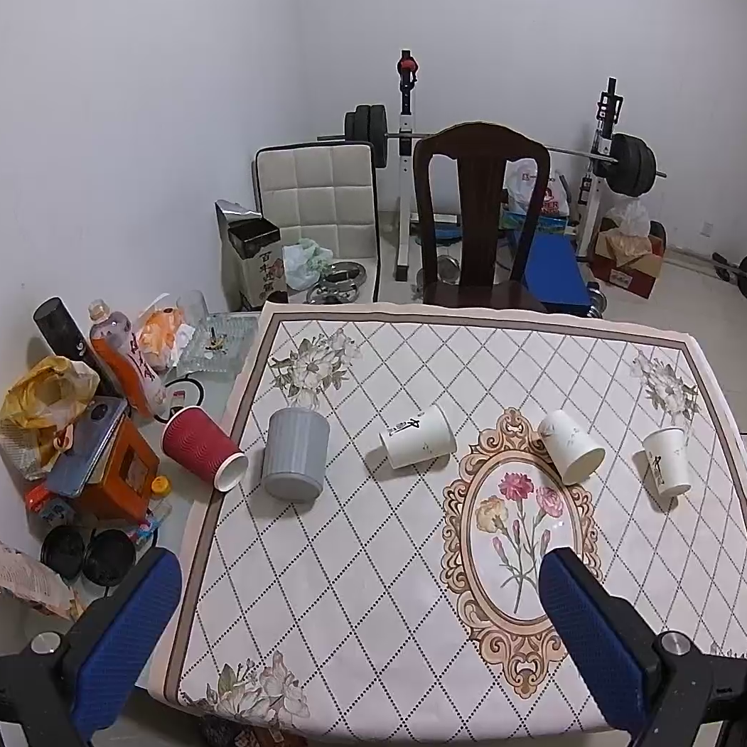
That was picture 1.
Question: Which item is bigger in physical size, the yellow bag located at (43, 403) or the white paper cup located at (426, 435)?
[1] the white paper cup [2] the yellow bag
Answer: [2]

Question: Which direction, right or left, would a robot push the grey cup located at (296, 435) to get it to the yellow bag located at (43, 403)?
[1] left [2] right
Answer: [1]

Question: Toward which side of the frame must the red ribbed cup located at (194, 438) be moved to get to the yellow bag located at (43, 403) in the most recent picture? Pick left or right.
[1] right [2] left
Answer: [2]

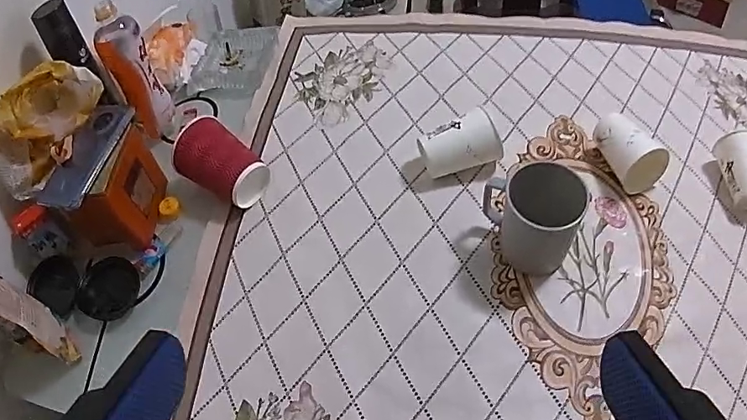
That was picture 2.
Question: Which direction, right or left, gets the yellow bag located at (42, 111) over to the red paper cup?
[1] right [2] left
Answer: [1]

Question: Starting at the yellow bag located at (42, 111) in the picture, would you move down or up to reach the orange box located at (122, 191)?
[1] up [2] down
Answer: [2]

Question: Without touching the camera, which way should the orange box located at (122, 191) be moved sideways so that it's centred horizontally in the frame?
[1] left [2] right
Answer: [2]

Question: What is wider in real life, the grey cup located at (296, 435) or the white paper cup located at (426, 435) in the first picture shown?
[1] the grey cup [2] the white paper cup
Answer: [1]

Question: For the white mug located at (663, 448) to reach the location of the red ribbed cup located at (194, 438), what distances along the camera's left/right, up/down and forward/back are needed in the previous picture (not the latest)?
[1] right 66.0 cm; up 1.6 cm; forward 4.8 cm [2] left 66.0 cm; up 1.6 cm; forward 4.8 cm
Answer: [2]

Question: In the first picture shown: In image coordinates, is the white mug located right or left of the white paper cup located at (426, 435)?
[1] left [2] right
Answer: [2]

